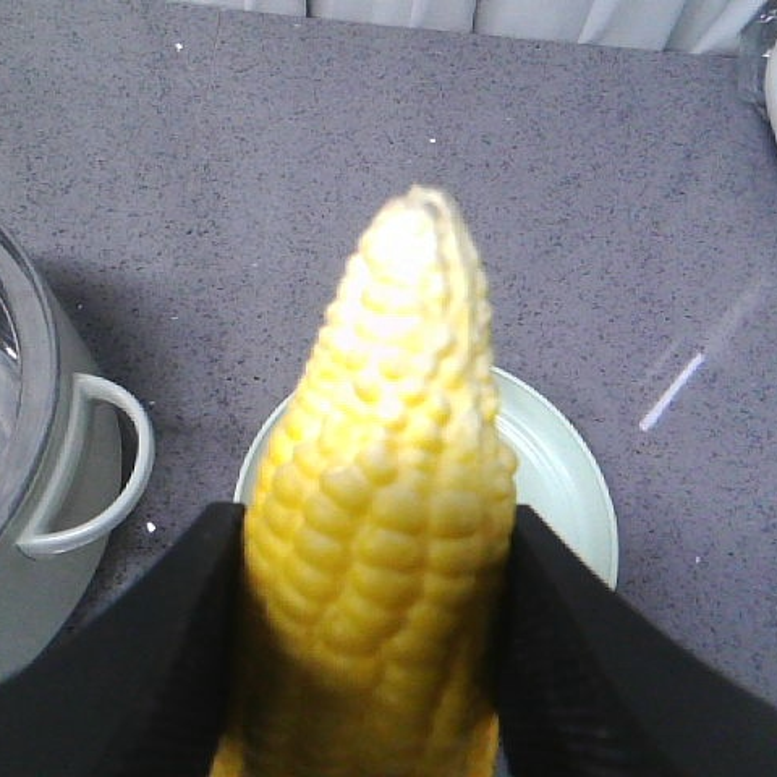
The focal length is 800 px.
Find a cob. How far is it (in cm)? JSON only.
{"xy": [377, 526], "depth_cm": 9.5}
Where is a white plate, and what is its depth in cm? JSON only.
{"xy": [560, 484], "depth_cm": 41.5}
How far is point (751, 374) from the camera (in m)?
0.462
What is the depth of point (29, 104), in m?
0.541
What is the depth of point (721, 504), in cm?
42.7
